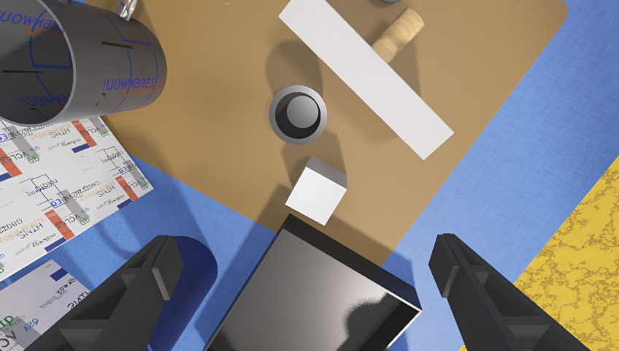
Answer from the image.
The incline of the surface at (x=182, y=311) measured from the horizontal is 90°.
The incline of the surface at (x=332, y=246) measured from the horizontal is 90°.
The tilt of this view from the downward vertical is 19°.
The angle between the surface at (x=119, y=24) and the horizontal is 89°.
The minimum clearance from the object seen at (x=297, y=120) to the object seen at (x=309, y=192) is 1.7 centimetres.
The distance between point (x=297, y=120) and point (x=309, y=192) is 6.4 centimetres.
